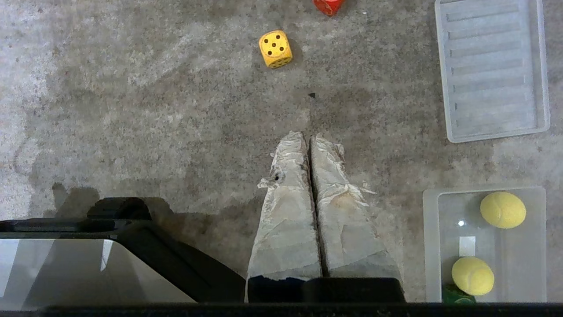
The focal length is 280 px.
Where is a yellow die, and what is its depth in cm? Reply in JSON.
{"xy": [275, 49], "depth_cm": 49.8}
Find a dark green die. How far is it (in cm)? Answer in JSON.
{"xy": [458, 295], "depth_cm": 51.7}
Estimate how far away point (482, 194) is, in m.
0.542
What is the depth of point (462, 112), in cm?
53.2
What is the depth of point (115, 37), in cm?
56.3
